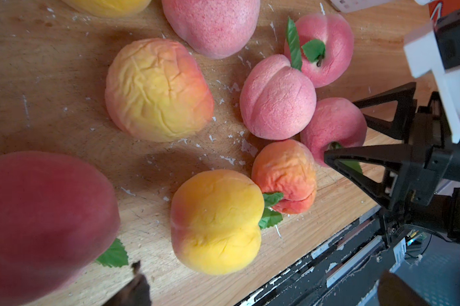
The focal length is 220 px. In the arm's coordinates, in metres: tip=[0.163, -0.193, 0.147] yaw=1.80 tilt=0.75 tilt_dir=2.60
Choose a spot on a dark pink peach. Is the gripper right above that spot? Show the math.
Dark pink peach: at (23, 226)
Spot straight below the gripper: (205, 245)
Gap right in the picture ≈ -0.087 m
Gap up in the picture ≈ 0.024 m
Picture right, in the arm's axes = (cos(yaw), sin(yaw)) = (cos(1.80), sin(1.80)) = (-0.227, 0.974)
Picture up, in the arm's axes = (-sin(yaw), cos(yaw)) = (-0.974, -0.227)
Move = gap right × picture right + gap up × picture up = -0.087 × (-0.227, 0.974) + 0.024 × (-0.974, -0.227) = (-0.004, -0.090) m
Goal = tip + move = (0.163, -0.193) + (-0.004, -0.090) = (0.159, -0.283) m
Length of the move = √((-0.004)² + (-0.090)²) = 0.090 m
Lined up (within 0.02 m)? 0.090 ≥ 0.02, so no
